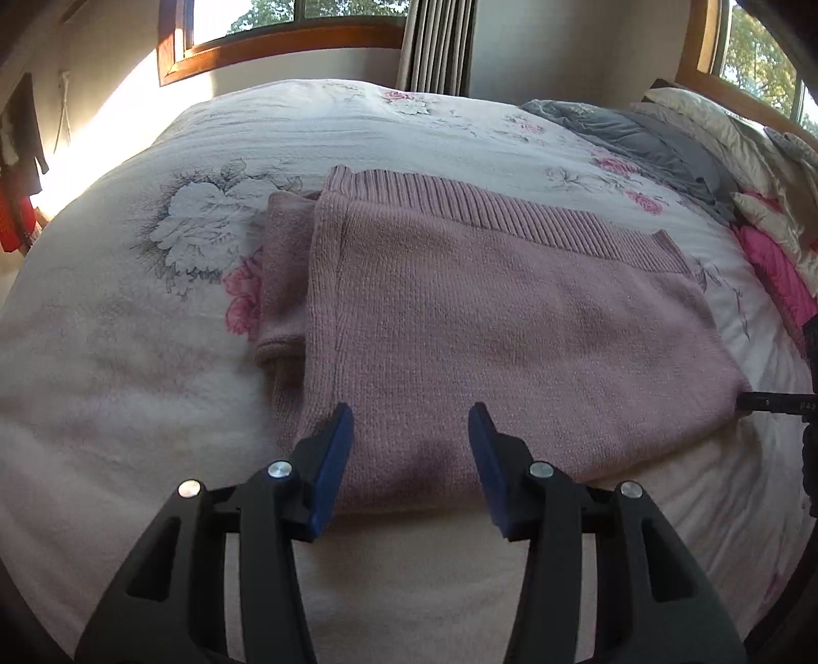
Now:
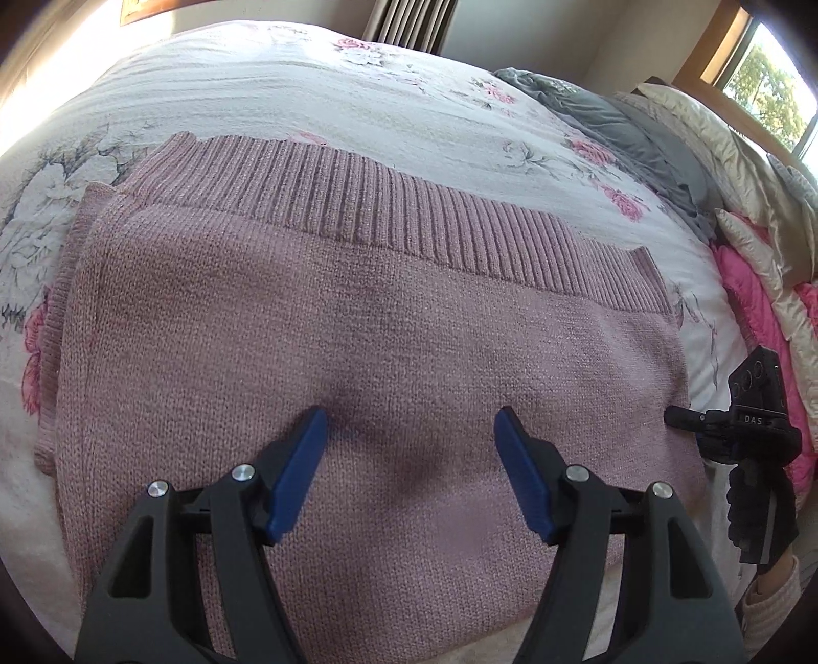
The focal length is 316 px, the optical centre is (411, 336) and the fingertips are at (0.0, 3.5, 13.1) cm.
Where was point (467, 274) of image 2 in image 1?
[544, 246]
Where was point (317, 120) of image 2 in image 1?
[417, 163]
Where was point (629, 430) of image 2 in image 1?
[669, 346]
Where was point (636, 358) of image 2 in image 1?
[665, 301]
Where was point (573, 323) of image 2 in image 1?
[614, 275]
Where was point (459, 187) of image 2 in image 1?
[526, 199]
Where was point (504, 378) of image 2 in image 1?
[578, 299]
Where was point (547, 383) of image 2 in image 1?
[604, 304]
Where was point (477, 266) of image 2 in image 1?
[549, 242]
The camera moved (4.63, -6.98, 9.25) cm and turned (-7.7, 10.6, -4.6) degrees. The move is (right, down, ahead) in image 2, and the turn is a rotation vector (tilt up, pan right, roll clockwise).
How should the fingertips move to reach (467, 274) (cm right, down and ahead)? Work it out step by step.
In image 1: (544, 246)
Lens distortion: too large to triangulate
Depth by eye ≈ 15.8 cm
Right of the camera = (x - centre x) · depth / focal length = (467 - 411) · 15.8 / 316 = 2.8 cm
Down from the camera = (y - centre y) · depth / focal length = (274 - 336) · 15.8 / 316 = -3.1 cm
From the fingertips = (right, down, depth) - fingertips = (2.8, -3.1, 15.8) - (0.0, 3.5, 13.1) = (2.8, -6.6, 2.7) cm
Between the fingers? no
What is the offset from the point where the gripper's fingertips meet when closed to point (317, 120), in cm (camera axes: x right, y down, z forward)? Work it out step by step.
In image 1: (417, 163)
Lens distortion: too large to triangulate
Depth by eye ≈ 21.7 cm
Right of the camera ≈ -8.1 cm
Down from the camera ≈ -18.8 cm
From the fingertips = (right, down, depth) - fingertips = (-8.1, -18.8, 21.7) - (0.0, 3.5, 13.1) = (-8.1, -22.3, 8.6) cm
Between the fingers? no
